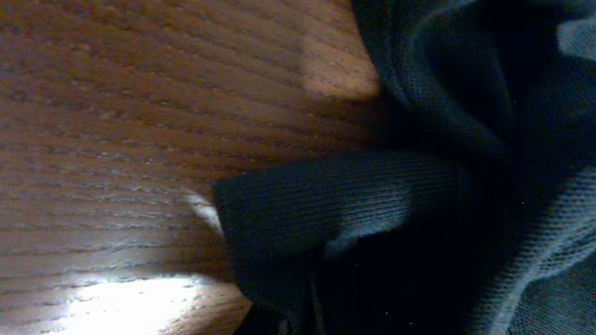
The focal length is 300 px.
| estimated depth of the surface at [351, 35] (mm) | 67 |
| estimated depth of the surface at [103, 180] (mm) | 57 |
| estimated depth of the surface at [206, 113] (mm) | 60 |
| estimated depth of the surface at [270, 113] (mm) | 67 |
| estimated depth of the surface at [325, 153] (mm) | 80 |
